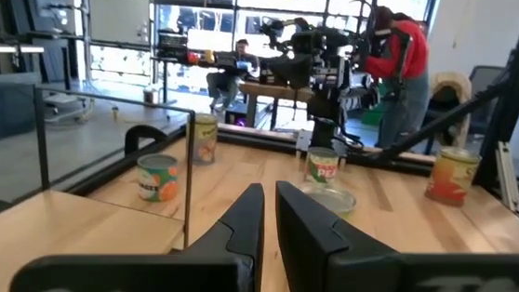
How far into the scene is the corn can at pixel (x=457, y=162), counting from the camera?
21.1 in
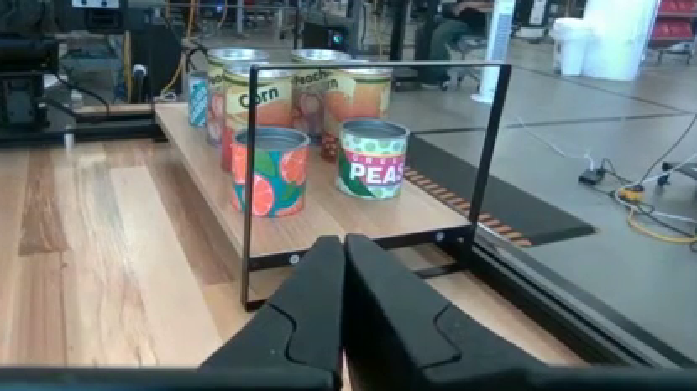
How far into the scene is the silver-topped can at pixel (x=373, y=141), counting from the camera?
19.6 in
